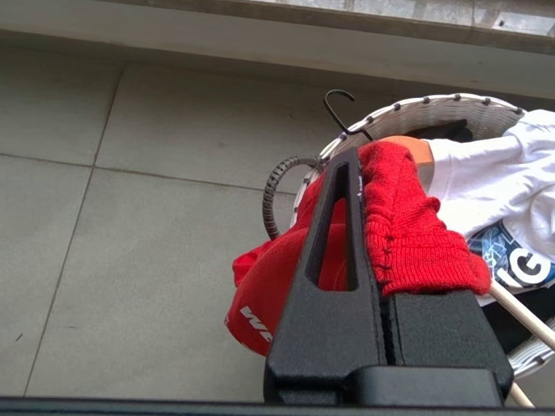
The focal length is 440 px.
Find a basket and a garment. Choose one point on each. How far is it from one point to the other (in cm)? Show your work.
Basket: at (488, 113), depth ≈ 57.5 cm
Garment: at (521, 185), depth ≈ 52.0 cm
Difference across the image ≈ 9.7 cm
Depth difference = 57.5 - 52.0 = 5.5 cm
Distance = sqrt(difference across the image^2 + depth difference^2) = sqrt(9.7^2 + 5.5^2) = 11.2 cm
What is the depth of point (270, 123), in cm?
93.0
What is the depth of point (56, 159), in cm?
91.5
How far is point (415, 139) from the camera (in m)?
0.550
